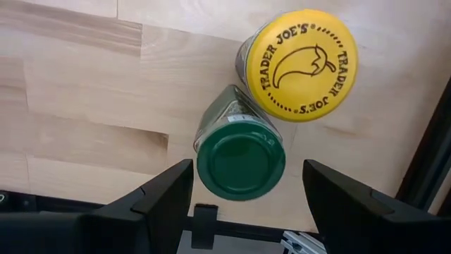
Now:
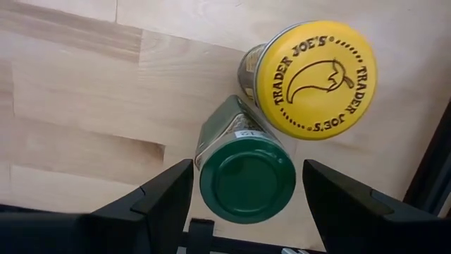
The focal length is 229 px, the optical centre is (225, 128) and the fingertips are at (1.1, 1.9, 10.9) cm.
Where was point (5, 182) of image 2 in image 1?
[23, 173]
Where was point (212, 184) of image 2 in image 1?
[208, 165]
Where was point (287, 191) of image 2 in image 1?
[278, 170]
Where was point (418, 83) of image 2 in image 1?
[415, 67]
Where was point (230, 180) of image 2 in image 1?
[224, 161]
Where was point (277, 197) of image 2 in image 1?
[269, 176]
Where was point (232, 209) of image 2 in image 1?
[227, 188]
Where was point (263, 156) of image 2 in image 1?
[254, 138]
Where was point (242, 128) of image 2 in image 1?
[236, 113]
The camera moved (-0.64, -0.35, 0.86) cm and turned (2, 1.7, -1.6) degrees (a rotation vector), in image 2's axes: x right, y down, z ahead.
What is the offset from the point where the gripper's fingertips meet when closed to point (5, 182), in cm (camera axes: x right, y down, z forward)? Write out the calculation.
Same point in image 1: (23, 173)
Lens distortion: small
Without the rotation = (23, 173) rotated by (-2, -1.7, 1.6) degrees = (8, 177)
Disparity in y = 177 - 182 = -5 px, too small to triangulate
Estimated depth ≈ 21.7 cm
Right of the camera ≈ -21.2 cm
Down from the camera ≈ 5.2 cm
Offset = (right, down, depth) - fingertips = (-21.2, 5.2, 21.7) - (1.1, 1.9, 10.9) = (-22.3, 3.3, 10.8) cm
Would the fingertips close on that exact spot? no
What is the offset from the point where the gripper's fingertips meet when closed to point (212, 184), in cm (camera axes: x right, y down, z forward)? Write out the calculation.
Same point in image 1: (208, 165)
Lens distortion: small
Without the rotation = (208, 165) rotated by (-2, -1.7, 1.6) degrees = (200, 173)
Disparity in x = 200 - 212 = -12 px
Pixels from centre = 200 - 225 = -25 px
Depth = (focal length · move right - pixels from centre · move ahead) / disparity = (229 · (-0.64) - (-25) · 0.86) / (-12) = (-146.56 - (-21.5)) / (-12) = -125.06 / (-12) = 10.4 cm
Right of the camera = (x - centre x) · depth / focal length = (212 - 225) · 10.4 / 229 = -0.6 cm
Down from the camera = (y - centre y) · depth / focal length = (184 - 128) · 10.4 / 229 = 2.5 cm
Offset = (right, down, depth) - fingertips = (-0.6, 2.5, 10.4) - (1.1, 1.9, 10.9) = (-1.7, 0.6, -0.5) cm
Would the fingertips close on that exact spot? yes
